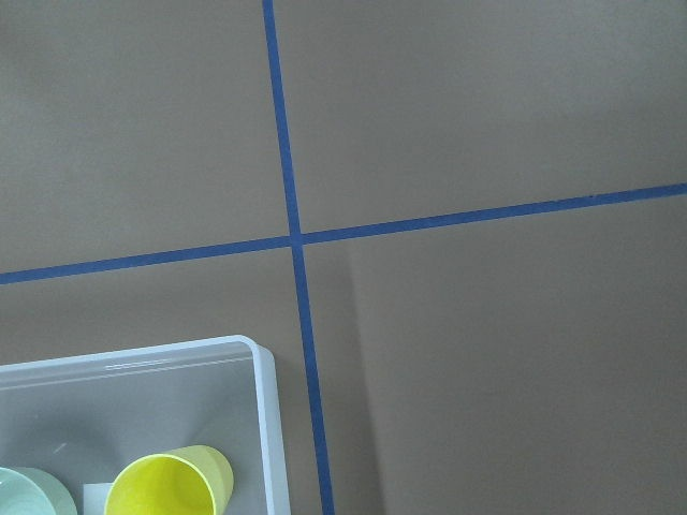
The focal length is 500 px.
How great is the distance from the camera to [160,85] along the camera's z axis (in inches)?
18.68

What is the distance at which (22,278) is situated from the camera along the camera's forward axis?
1.478 feet

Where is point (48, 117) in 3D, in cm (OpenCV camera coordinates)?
(-28.1, -13.6, 47.4)

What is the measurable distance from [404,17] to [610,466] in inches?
17.11

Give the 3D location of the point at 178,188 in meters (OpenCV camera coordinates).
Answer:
(-0.151, -0.066, 0.457)

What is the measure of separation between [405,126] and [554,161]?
0.137m

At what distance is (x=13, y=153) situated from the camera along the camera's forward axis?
0.470m

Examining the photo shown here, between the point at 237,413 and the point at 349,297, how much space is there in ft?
0.446

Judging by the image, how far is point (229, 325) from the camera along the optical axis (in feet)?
1.429

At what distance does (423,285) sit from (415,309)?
22 millimetres

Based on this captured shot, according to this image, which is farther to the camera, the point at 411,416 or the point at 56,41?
the point at 56,41

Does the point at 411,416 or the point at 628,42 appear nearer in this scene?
the point at 411,416

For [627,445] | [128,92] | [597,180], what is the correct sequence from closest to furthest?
[627,445] < [597,180] < [128,92]

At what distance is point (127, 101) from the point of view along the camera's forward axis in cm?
47.3

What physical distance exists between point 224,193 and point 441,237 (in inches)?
7.84

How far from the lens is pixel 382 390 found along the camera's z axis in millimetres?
421

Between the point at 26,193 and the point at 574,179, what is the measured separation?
0.501m

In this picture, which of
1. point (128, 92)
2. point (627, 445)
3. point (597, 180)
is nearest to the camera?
point (627, 445)

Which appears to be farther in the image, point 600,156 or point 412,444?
point 600,156

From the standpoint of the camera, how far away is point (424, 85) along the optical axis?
46.3 centimetres

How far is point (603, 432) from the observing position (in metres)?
0.408

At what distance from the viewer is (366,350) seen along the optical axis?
0.427m

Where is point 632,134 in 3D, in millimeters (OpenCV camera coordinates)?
(259, -113, 447)
